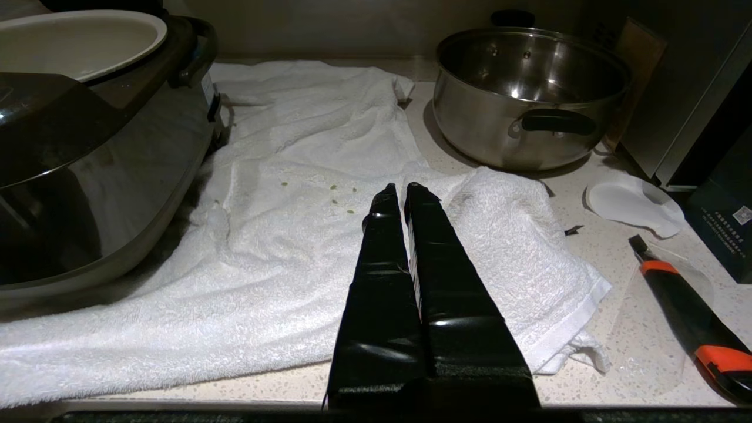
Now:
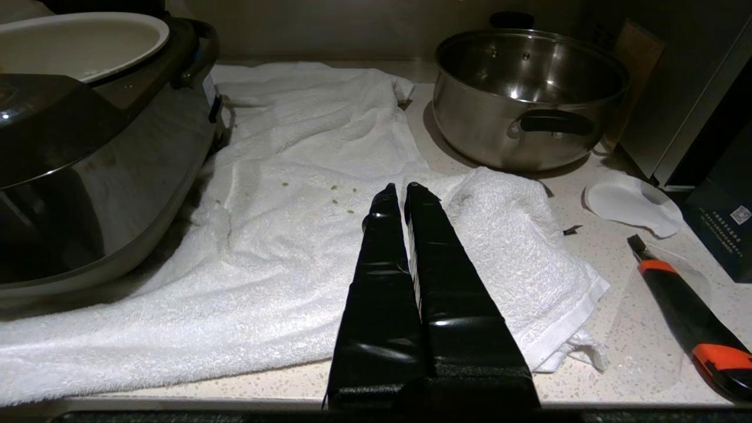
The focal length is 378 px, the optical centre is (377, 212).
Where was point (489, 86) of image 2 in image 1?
[489, 85]
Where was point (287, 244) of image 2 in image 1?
[286, 245]
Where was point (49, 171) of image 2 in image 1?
[45, 172]
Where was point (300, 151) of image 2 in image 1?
[299, 150]
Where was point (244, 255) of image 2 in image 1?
[242, 255]
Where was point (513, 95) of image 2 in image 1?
[514, 94]
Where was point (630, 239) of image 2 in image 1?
[631, 240]
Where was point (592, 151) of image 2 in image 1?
[593, 151]
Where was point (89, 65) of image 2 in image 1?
[85, 64]
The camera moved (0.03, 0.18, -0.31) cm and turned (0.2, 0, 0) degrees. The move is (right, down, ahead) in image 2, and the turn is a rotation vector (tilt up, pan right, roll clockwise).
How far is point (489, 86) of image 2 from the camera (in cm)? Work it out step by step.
Same point in image 1: (489, 85)
Lens distortion: small
Without the rotation = (489, 85) rotated by (-0.2, 0, 0) degrees = (489, 86)
Disparity in x = 489 − 489 = 0 px, too small to triangulate
Estimated depth ≈ 59.7 cm
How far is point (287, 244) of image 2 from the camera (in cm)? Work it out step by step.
Same point in image 1: (286, 245)
Lens distortion: small
Without the rotation = (286, 245) rotated by (-0.2, 0, 0) degrees = (286, 246)
Disparity in y = 246 − 244 = 2 px, too small to triangulate
Estimated depth ≈ 39.8 cm
